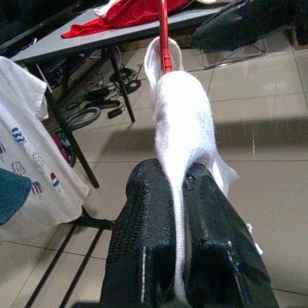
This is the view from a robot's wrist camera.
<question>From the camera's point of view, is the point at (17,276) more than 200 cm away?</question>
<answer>no</answer>
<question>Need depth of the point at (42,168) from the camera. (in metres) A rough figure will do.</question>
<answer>0.80 m</answer>
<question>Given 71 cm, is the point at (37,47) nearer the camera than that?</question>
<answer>no</answer>
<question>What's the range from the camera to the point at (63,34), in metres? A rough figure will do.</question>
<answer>0.92 m</answer>
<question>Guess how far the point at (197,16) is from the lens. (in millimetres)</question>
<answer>665 mm</answer>
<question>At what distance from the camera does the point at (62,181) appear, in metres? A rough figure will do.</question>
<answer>0.86 m</answer>
